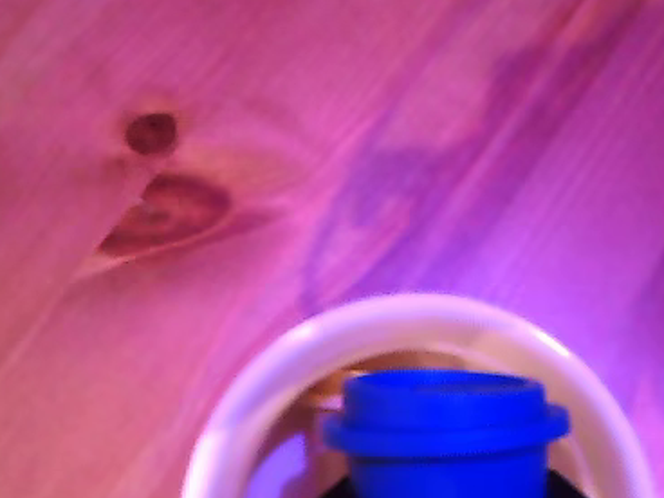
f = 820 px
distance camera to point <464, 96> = 260 mm
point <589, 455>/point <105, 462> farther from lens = Point <105, 462>
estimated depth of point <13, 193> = 254 mm
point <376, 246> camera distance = 246 mm
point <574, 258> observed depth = 243 mm
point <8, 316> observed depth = 243 mm
